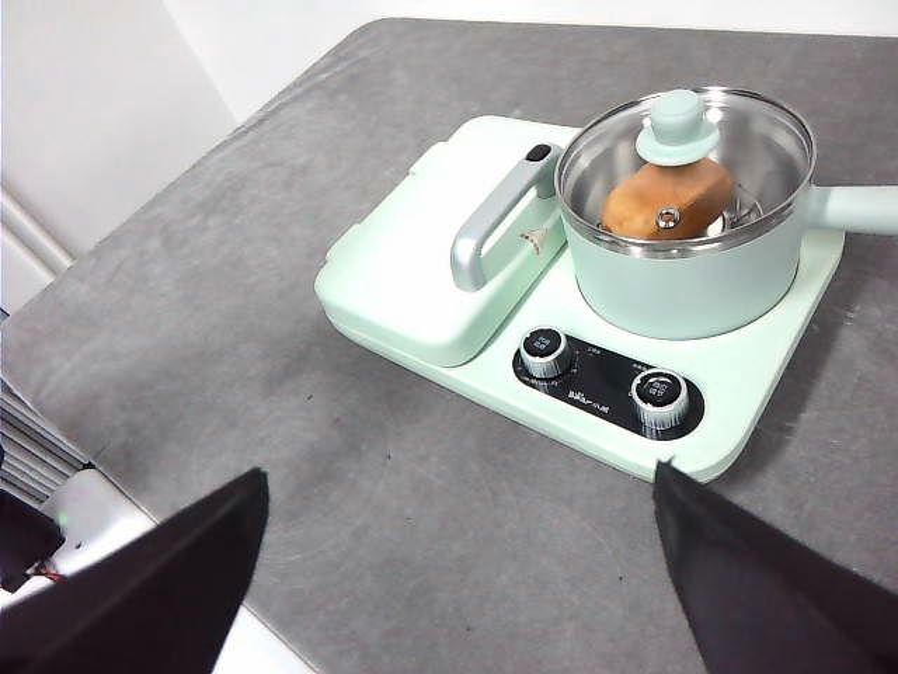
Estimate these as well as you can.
[request] Should the TCP slide left or right to align with the tan-orange potato at <669, 197>?
[reply] right
[request] Vertical offset of the tan-orange potato at <669, 197> w.r.t. gripper axis, tool frame. Give it in centimetres.
[reply] 0.8 centimetres up
[request] I need the approach-axis distance from the fingertips to the tan-orange potato at <669, 197>. Give it in centimetres.
[reply] 29.9 centimetres
